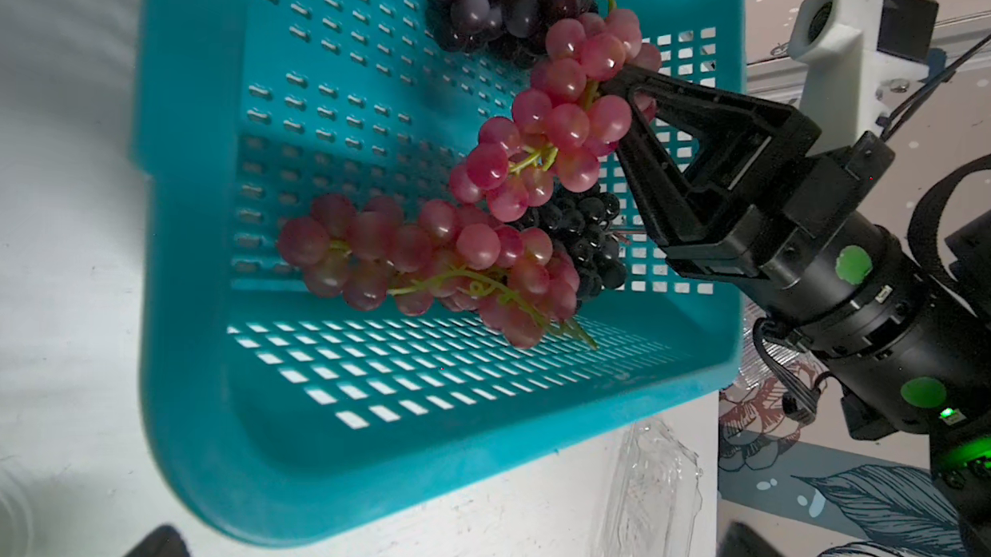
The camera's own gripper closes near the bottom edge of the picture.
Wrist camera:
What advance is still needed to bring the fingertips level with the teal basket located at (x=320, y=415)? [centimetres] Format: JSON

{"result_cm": 3.7}

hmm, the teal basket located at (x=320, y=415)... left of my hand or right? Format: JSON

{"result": "left"}

